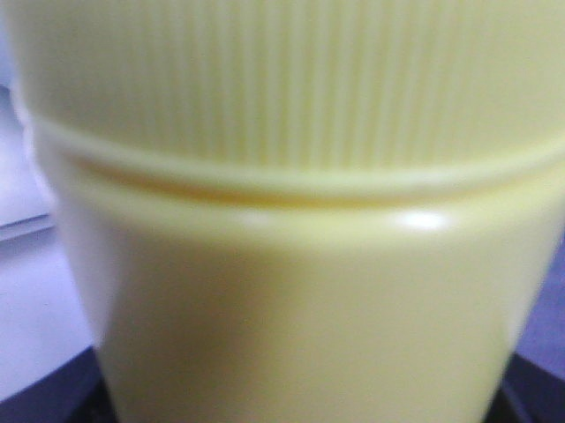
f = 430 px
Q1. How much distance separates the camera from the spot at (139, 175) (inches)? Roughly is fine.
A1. Roughly 2 inches from the viewpoint.

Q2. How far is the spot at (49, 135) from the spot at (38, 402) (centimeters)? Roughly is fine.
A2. Roughly 4 centimeters in a straight line.

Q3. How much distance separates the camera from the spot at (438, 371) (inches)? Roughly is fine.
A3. Somewhere near 2 inches.

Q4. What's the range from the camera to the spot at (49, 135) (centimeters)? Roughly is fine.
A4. 6 centimeters from the camera.

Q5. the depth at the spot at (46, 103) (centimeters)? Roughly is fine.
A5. It's roughly 6 centimeters from the lens.

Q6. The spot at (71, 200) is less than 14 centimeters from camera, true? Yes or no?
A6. Yes

